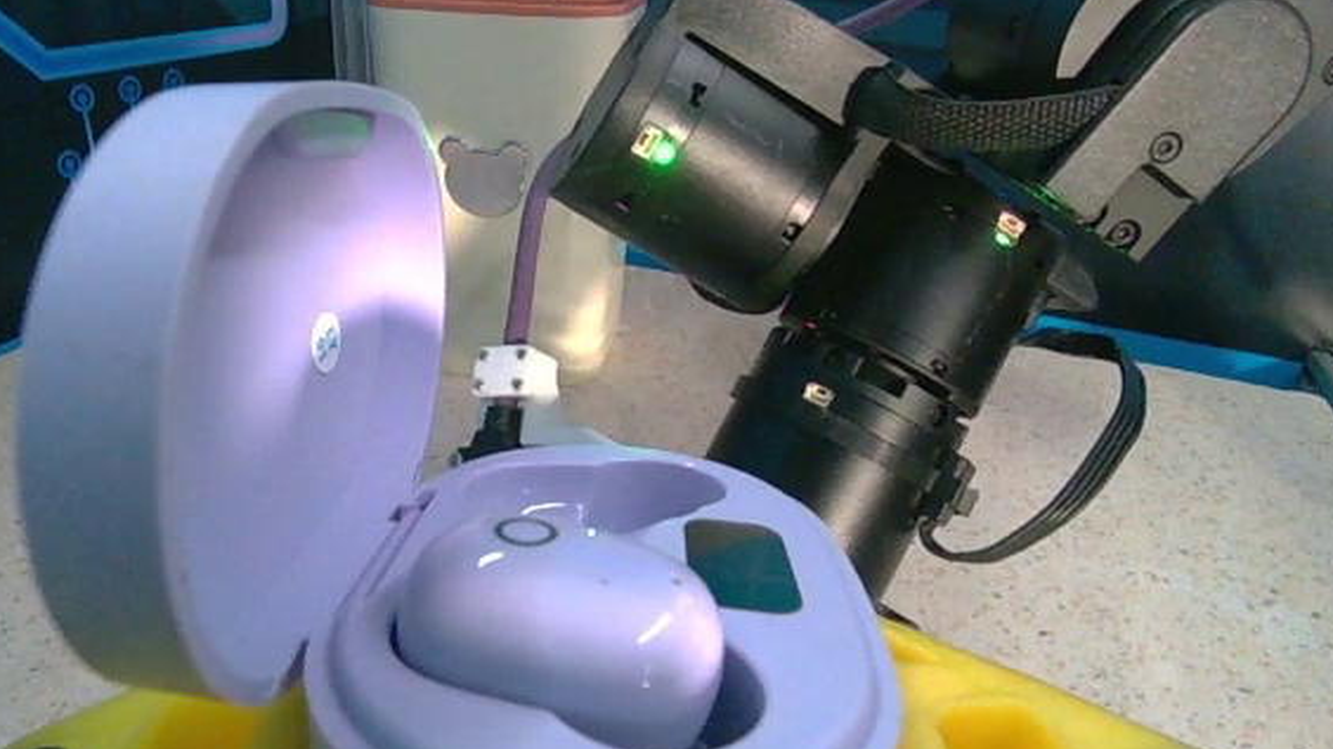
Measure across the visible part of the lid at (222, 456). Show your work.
Actual size: about 3.6 cm
Opposite edges: (205, 690), (251, 82)
Apparent size = sqrt((251 - 205)^2 + (690 - 82)^2) = 610 px
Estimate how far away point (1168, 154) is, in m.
0.18
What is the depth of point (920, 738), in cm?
6.2
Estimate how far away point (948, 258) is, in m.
0.22
